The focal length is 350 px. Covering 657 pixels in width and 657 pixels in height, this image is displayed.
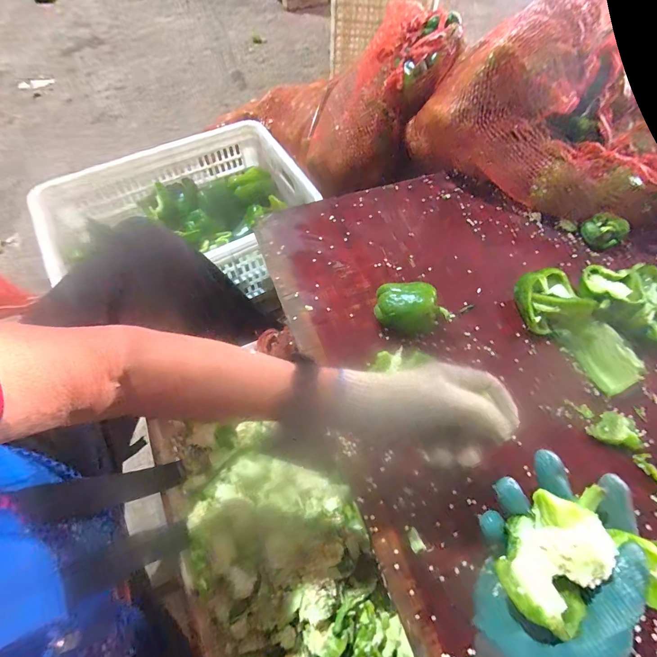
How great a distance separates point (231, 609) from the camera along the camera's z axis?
0.430 meters

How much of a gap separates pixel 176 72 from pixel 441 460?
1791 mm

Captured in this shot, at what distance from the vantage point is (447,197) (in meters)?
0.628

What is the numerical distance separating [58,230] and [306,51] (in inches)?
58.59

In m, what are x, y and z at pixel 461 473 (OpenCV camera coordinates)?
(0.153, 0.167, 0.404)

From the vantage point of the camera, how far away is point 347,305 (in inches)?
20.34

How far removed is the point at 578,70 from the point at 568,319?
407mm

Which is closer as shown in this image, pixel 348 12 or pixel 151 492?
pixel 151 492

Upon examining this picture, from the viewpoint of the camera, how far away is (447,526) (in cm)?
38.7

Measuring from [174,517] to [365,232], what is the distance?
0.498 meters

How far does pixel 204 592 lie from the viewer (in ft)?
1.395

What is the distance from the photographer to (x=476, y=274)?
1.799ft

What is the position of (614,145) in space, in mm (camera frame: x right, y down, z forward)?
(464, -297, 568)

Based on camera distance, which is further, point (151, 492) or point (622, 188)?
point (622, 188)

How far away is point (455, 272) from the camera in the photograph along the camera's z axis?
55.0 cm

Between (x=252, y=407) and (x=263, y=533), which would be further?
(x=263, y=533)

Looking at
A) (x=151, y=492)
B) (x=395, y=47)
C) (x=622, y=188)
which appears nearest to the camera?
(x=151, y=492)

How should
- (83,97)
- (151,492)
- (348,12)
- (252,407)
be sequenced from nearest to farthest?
(252,407), (151,492), (348,12), (83,97)

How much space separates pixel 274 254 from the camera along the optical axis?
554mm

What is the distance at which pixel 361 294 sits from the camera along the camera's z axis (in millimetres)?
528

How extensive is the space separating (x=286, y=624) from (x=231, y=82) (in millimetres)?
1688

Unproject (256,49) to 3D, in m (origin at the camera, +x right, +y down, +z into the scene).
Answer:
(-0.342, -1.328, 1.669)

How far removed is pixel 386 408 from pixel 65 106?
1.647 meters
